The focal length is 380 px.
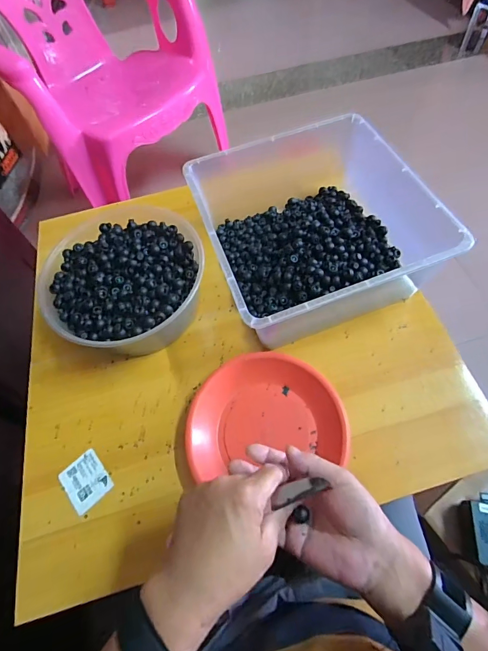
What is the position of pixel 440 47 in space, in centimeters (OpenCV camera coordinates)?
(82.9, -117.2, 143.2)

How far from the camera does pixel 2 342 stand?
0.644m

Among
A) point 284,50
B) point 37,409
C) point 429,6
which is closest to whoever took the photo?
point 37,409

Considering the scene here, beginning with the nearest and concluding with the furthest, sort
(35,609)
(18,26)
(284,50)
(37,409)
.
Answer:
(35,609) → (37,409) → (18,26) → (284,50)

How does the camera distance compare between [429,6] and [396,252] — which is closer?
[396,252]

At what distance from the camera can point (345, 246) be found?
0.567 metres

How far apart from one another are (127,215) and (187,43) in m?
0.777

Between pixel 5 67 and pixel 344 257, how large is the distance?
2.813ft

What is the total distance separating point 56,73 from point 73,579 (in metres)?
1.248

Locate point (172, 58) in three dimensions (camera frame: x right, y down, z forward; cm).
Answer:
(-21.9, -82.3, 106.1)

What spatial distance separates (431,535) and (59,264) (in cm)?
68.0

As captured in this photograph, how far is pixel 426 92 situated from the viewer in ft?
5.263

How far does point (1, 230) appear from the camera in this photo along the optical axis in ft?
2.380

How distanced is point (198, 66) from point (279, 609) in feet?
4.059

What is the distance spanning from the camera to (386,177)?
0.549 metres

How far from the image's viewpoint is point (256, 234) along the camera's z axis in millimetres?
627

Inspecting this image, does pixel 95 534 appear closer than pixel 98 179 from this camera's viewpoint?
Yes

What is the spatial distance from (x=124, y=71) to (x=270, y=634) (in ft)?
4.476

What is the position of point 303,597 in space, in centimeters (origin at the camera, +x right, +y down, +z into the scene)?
(7.2, 31.6, 50.8)

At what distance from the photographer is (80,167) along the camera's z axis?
983mm

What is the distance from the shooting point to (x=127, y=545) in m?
0.473

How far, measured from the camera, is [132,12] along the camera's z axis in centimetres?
207.0

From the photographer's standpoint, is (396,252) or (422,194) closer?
(422,194)
